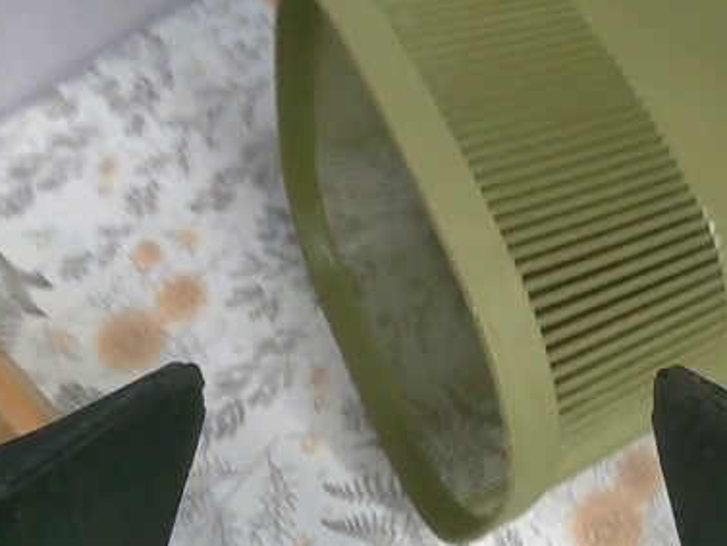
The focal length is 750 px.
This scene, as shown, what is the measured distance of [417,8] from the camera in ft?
0.931

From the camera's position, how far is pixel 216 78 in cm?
54.8

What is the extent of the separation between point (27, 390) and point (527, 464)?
30.3 cm

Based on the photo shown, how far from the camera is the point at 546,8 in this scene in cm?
29.3

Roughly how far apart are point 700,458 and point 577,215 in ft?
0.481

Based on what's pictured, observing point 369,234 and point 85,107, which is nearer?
point 369,234

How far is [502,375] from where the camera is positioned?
23.1cm

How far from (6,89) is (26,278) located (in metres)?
0.129

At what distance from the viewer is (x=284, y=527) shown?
1.441 feet

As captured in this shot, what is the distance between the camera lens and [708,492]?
0.378 ft

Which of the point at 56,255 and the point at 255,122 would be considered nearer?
the point at 56,255

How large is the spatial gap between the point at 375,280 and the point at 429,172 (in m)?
0.249

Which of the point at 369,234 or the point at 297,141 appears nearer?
the point at 297,141

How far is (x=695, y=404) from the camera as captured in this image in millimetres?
122

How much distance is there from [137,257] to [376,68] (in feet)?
0.936

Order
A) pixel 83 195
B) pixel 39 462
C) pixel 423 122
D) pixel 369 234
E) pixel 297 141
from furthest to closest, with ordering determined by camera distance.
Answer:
1. pixel 83 195
2. pixel 369 234
3. pixel 297 141
4. pixel 423 122
5. pixel 39 462

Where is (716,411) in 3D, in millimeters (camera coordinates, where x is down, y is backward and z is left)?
(22, -113, -56)

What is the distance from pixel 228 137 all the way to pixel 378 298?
155 mm

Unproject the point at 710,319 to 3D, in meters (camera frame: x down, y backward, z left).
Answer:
(0.017, -0.267, -0.129)

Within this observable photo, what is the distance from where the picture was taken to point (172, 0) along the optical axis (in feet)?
1.855

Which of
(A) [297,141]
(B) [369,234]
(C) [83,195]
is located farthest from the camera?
(C) [83,195]

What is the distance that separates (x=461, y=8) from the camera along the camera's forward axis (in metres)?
0.286

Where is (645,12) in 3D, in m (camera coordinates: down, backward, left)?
(-0.108, -0.301, -0.117)
